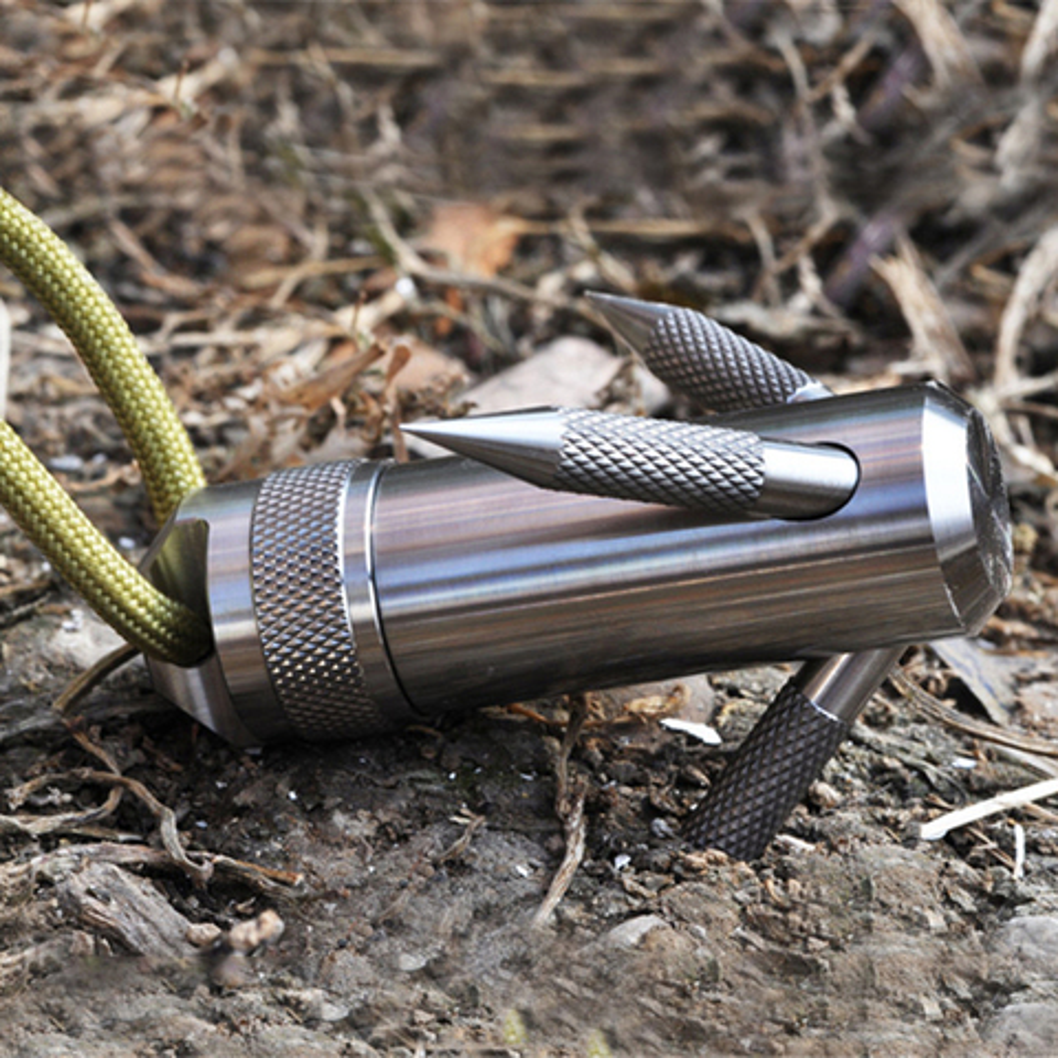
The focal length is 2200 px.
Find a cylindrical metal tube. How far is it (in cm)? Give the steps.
Pixel: (583, 578)
Endpoints: (153, 664), (1006, 519)
Span in pixels = sqrt((1006 - 153)^2 + (664 - 519)^2) = 865 px
Actual span ≈ 6.4 cm
Distance from the camera = focal length * actual span / span in pixels = 2200 * 6.4 / 865 = 16.3 cm
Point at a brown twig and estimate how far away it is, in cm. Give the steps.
Pixel: (567, 814)
Endpoints: (545, 924), (580, 695)
Span in pixels = sqrt((580 - 545)^2 + (924 - 695)^2) = 232 px
Actual span ≈ 1.8 cm
Distance from the camera = focal length * actual span / span in pixels = 2200 * 1.8 / 232 = 17.1 cm
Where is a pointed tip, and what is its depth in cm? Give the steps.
Pixel: (503, 441)
Endpoints: (402, 428), (560, 446)
Span in pixels = sqrt((560 - 402)^2 + (446 - 428)^2) = 159 px
Actual span ≈ 1.1 cm
Distance from the camera = focal length * actual span / span in pixels = 2200 * 1.1 / 159 = 15.2 cm
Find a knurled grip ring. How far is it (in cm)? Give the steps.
Pixel: (309, 602)
Endpoints: (292, 470), (327, 737)
Span in pixels = sqrt((327 - 292)^2 + (737 - 470)^2) = 269 px
Actual span ≈ 2.0 cm
Distance from the camera = focal length * actual span / span in pixels = 2200 * 2.0 / 269 = 16.4 cm
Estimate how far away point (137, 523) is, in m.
0.206
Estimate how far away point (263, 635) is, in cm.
16.7
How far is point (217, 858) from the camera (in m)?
0.161
